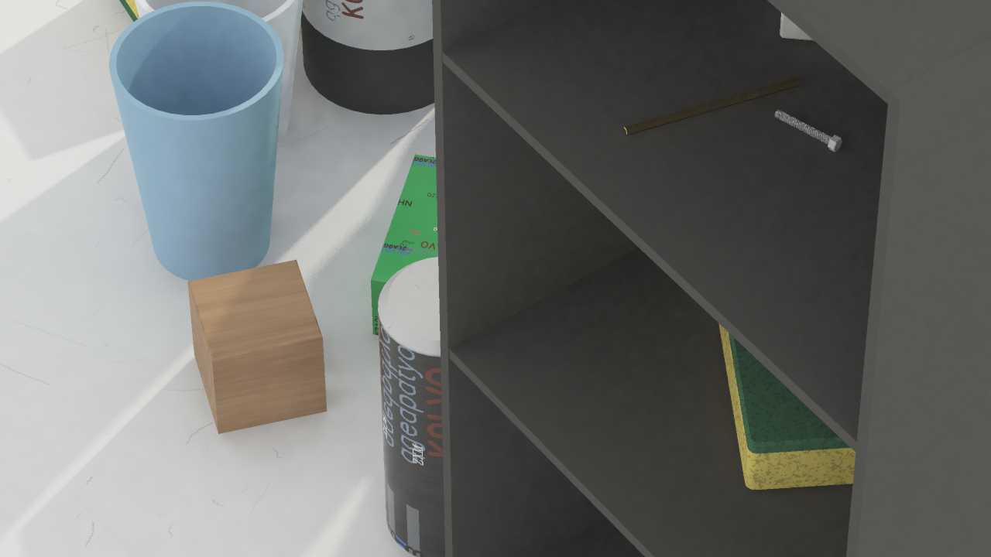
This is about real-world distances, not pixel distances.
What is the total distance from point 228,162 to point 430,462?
180 mm

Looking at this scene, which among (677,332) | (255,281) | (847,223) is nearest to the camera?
(847,223)

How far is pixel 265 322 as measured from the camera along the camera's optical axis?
5.298 feet

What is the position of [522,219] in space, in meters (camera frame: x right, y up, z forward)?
(0.010, 0.022, 1.433)

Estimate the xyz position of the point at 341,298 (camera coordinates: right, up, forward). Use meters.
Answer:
(-0.067, -0.009, 1.689)

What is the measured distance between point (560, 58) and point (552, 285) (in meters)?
0.150

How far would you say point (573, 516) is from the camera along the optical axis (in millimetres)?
1579

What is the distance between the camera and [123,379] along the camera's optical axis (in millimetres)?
1657

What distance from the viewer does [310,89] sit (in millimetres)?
1781

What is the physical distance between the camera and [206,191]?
1646mm

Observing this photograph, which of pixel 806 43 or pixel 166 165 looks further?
pixel 166 165

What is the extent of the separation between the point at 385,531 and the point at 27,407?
0.168 m

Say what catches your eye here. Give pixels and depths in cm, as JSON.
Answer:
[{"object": "block", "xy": [258, 346], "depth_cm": 160.5}, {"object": "cup", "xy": [202, 156], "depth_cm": 162.8}]

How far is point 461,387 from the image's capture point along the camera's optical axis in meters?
1.474

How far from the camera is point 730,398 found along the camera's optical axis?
1.436m

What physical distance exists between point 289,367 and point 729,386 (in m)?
0.250

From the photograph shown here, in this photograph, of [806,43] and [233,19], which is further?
[233,19]

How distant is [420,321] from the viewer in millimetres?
1495
